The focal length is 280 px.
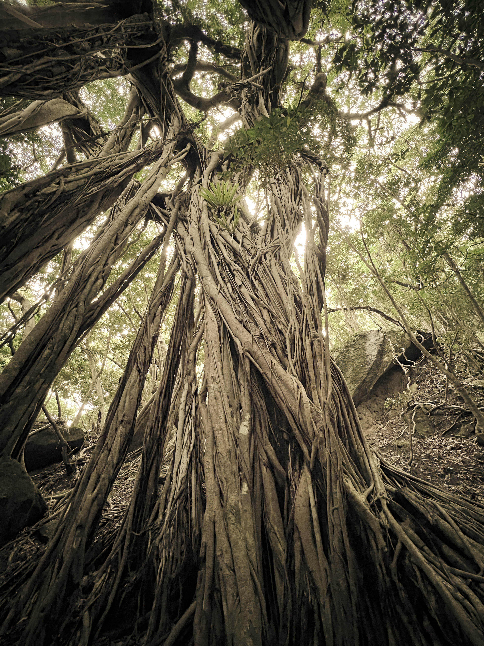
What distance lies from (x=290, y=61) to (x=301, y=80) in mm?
737

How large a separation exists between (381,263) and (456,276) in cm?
283

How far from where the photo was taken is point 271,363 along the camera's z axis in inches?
48.5

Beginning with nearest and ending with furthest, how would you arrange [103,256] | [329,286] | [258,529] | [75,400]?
[258,529] → [103,256] → [329,286] → [75,400]

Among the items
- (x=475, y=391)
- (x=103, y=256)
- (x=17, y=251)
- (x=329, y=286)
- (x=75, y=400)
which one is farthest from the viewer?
(x=75, y=400)

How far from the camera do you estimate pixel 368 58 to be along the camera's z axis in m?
1.40

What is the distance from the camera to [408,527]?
3.14 feet

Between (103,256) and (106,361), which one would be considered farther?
(106,361)

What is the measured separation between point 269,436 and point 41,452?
200 cm

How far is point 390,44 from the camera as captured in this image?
1220 millimetres

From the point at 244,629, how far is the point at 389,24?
222cm

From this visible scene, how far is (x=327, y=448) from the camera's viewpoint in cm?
102

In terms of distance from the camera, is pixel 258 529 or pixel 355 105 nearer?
pixel 258 529

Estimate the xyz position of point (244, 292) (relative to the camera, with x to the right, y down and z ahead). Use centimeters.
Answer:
(1, -17, 156)

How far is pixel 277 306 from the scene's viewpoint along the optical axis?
154 cm

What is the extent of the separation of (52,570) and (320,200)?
7.58ft

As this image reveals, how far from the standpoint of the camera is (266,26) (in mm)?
1328

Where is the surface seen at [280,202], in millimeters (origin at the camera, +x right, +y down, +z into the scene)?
(277, -870, 2002)

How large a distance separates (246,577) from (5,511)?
1.24 meters

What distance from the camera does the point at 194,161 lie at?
2459mm

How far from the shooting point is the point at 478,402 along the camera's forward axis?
2.36m

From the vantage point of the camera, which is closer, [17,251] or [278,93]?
[17,251]

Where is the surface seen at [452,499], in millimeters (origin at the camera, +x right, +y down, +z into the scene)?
(874, 729, 1146)
